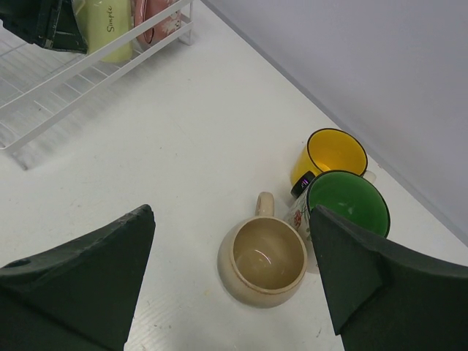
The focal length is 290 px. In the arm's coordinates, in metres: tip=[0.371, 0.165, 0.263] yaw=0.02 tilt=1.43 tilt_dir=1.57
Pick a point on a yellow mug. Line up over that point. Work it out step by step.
Yellow mug: pixel (330, 150)
Where the gripper would land: (205, 292)
Gap right in the picture ≈ 0.180 m
Gap up in the picture ≈ 0.203 m
Picture right, in the arm's axes = (cos(yaw), sin(yaw)) = (cos(0.02), sin(0.02)) = (1.000, 0.020)
Picture up, in the arm's axes = (-sin(yaw), cos(yaw)) = (-0.020, 1.000)
Move = gap right * picture right + gap up * picture up = 0.180 * (1.000, 0.020) + 0.203 * (-0.020, 1.000) = (0.176, 0.207) m
Goal = tip + move = (0.371, 0.165) + (0.176, 0.207) = (0.547, 0.372) m
Length of the move = sqrt(0.176^2 + 0.207^2) = 0.272 m
Lined up already (within 0.02 m)? 0.272 >= 0.02, so no
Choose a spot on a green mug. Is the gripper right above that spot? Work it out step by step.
Green mug: pixel (344, 191)
Where the gripper would land: (205, 292)
Gap right in the picture ≈ 0.171 m
Gap up in the picture ≈ 0.116 m
Picture right, in the arm's axes = (cos(yaw), sin(yaw)) = (cos(0.02), sin(0.02)) = (1.000, 0.020)
Picture up, in the arm's axes = (-sin(yaw), cos(yaw)) = (-0.020, 1.000)
Move = gap right * picture right + gap up * picture up = 0.171 * (1.000, 0.020) + 0.116 * (-0.020, 1.000) = (0.169, 0.119) m
Goal = tip + move = (0.371, 0.165) + (0.169, 0.119) = (0.540, 0.284) m
Length of the move = sqrt(0.169^2 + 0.119^2) = 0.207 m
Lined up (within 0.02 m)? 0.207 >= 0.02, so no
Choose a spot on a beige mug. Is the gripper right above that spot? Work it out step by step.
Beige mug: pixel (262, 254)
Where the gripper would land: (205, 292)
Gap right in the picture ≈ 0.072 m
Gap up in the picture ≈ 0.049 m
Picture right, in the arm's axes = (cos(yaw), sin(yaw)) = (cos(0.02), sin(0.02)) = (1.000, 0.020)
Picture up, in the arm's axes = (-sin(yaw), cos(yaw)) = (-0.020, 1.000)
Move = gap right * picture right + gap up * picture up = 0.072 * (1.000, 0.020) + 0.049 * (-0.020, 1.000) = (0.071, 0.050) m
Goal = tip + move = (0.371, 0.165) + (0.071, 0.050) = (0.442, 0.215) m
Length of the move = sqrt(0.071^2 + 0.050^2) = 0.087 m
Lined up (within 0.02 m)? 0.087 >= 0.02, so no
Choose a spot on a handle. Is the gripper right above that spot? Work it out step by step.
Handle: pixel (265, 201)
Where the gripper would land: (205, 292)
Gap right in the picture ≈ 0.066 m
Gap up in the picture ≈ 0.097 m
Picture right, in the arm's axes = (cos(yaw), sin(yaw)) = (cos(0.02), sin(0.02)) = (1.000, 0.020)
Picture up, in the arm's axes = (-sin(yaw), cos(yaw)) = (-0.020, 1.000)
Move = gap right * picture right + gap up * picture up = 0.066 * (1.000, 0.020) + 0.097 * (-0.020, 1.000) = (0.064, 0.098) m
Goal = tip + move = (0.371, 0.165) + (0.064, 0.098) = (0.435, 0.263) m
Length of the move = sqrt(0.064^2 + 0.098^2) = 0.117 m
Lined up (within 0.02 m)? 0.117 >= 0.02, so no
